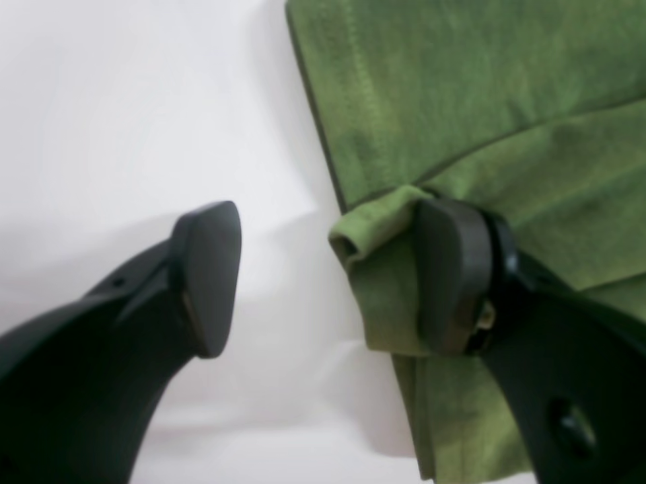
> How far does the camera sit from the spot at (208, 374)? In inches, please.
about 6.8 inches
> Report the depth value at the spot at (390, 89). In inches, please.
about 4.3 inches
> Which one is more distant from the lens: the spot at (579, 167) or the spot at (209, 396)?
the spot at (209, 396)
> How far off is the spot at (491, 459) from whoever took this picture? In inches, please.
about 4.7 inches
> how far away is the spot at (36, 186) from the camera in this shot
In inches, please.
about 6.8 inches
